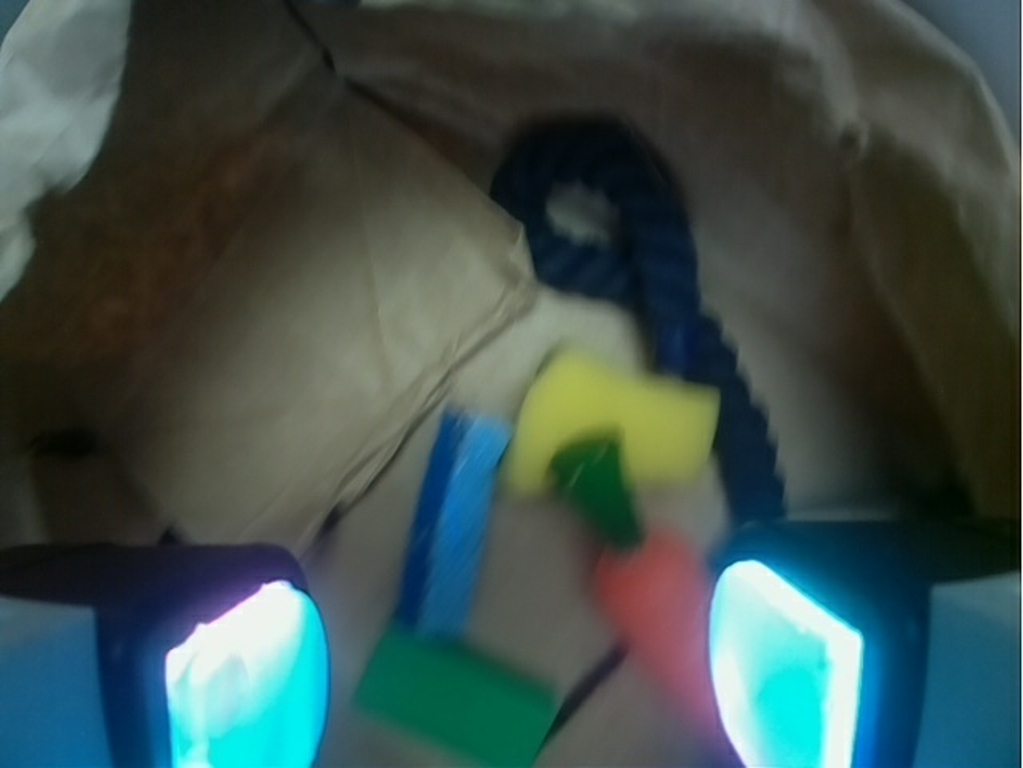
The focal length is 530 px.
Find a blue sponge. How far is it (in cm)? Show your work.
Location: (449, 527)
Opposite edges: (425, 634), (476, 415)
Apparent span = √((476 - 425)² + (634 - 415)²) = 225 px
Real span ≈ 6.6 cm
Depth = focal length × real span / apparent span = 530 × 6.6 / 225 = 15.5 cm
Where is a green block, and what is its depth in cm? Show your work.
Location: (438, 688)
Opposite edges: (371, 658), (543, 738)
Apparent span = √((543 - 371)² + (738 - 658)²) = 190 px
Real span ≈ 6.0 cm
Depth = focal length × real span / apparent span = 530 × 6.0 / 190 = 16.7 cm
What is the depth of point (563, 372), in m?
0.143
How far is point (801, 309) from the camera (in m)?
0.155
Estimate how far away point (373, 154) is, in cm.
17.0
